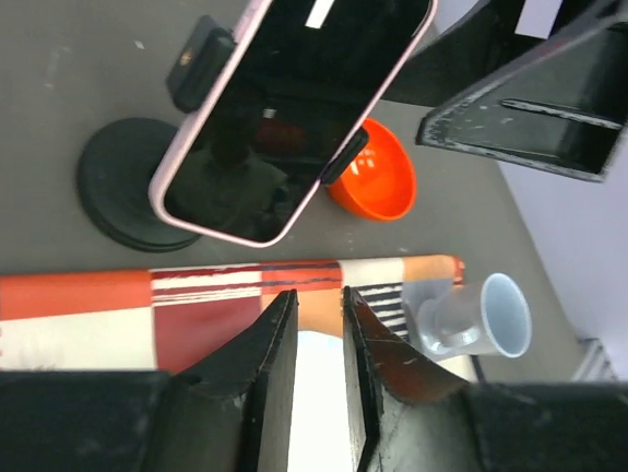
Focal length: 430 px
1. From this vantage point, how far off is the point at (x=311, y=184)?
Approx. 22.4 centimetres
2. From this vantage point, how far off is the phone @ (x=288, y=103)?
Approx. 18.9 centimetres
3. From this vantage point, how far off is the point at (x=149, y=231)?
Approx. 32.6 centimetres
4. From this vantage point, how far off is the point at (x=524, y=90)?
Approx. 17.6 centimetres
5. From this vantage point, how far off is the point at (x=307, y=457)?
Approx. 34.8 centimetres
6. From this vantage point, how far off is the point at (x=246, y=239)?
Approx. 22.8 centimetres
